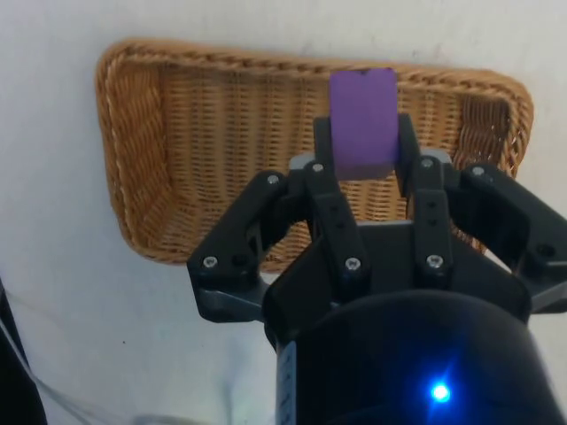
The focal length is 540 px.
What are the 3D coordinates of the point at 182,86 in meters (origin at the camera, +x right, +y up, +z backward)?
(-0.079, 0.105, -0.417)

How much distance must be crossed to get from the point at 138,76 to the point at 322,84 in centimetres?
13.5

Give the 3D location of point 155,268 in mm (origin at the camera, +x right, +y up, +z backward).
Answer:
(-130, -47, -541)

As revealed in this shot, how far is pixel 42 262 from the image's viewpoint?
0.547 meters

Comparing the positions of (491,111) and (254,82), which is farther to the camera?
(254,82)

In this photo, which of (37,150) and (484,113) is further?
(37,150)

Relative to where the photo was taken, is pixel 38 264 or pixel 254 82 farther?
pixel 38 264

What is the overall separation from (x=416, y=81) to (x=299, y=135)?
0.114 metres

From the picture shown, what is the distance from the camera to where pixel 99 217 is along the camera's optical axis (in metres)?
0.510

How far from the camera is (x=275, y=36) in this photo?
403 mm

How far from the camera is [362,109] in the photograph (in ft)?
0.662

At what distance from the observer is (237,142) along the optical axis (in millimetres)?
440

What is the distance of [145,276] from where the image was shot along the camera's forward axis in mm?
548

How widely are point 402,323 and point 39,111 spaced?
42.5 cm

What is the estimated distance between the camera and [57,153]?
47.4 centimetres

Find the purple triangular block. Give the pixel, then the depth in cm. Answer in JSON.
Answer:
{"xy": [363, 121], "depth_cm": 20.2}

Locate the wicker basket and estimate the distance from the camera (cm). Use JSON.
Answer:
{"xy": [213, 142], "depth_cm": 44.1}

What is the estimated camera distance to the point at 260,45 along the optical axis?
0.408 meters

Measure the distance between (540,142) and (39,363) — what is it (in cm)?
57.8
